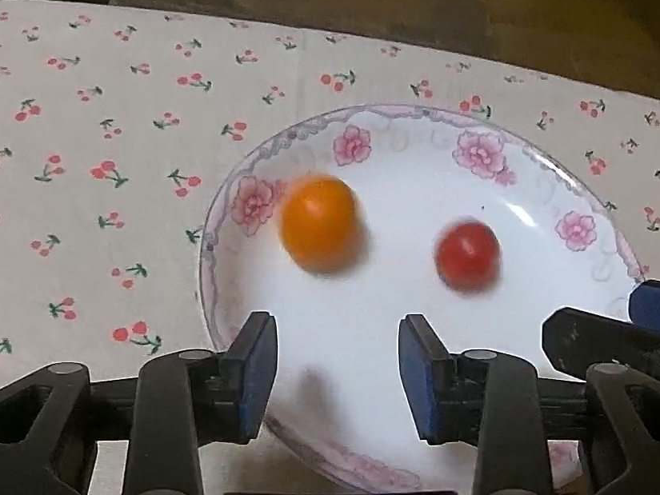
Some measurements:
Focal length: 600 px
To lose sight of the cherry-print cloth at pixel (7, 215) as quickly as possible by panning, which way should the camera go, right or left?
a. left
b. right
b
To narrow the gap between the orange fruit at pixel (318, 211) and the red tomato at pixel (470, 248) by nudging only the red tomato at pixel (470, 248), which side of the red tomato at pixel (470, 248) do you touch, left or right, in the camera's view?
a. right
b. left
a
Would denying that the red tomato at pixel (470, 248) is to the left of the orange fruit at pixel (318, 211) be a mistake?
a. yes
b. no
b
